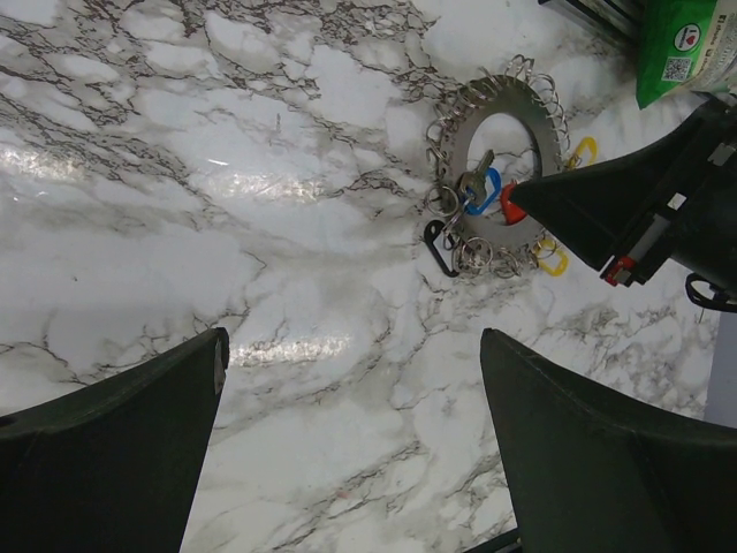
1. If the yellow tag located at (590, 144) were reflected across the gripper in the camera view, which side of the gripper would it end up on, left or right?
left
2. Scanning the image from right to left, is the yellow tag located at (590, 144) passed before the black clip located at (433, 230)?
yes
